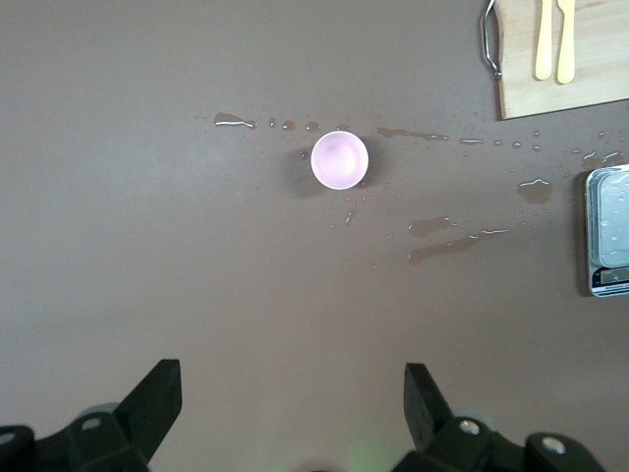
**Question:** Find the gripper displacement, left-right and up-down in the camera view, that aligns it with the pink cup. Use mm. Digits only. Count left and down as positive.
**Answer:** [-40, -143]

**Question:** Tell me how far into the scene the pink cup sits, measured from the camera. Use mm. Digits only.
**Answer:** 521

